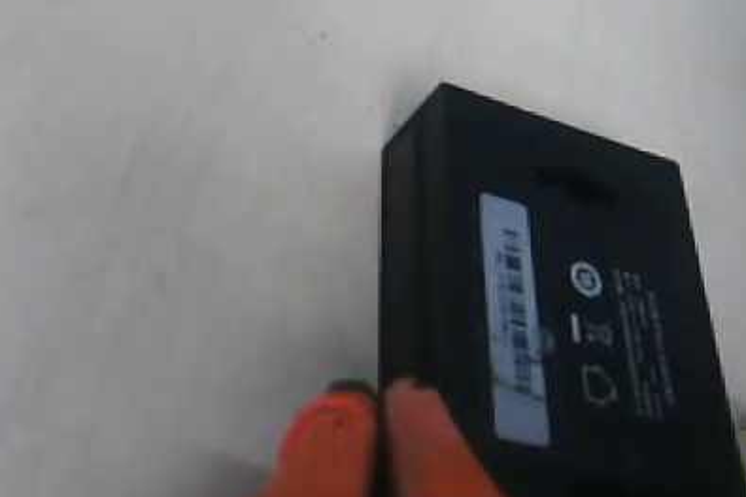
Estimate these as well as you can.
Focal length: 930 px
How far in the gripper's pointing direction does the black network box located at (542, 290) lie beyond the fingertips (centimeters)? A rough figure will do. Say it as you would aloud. Three centimetres
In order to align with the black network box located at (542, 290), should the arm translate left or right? Right
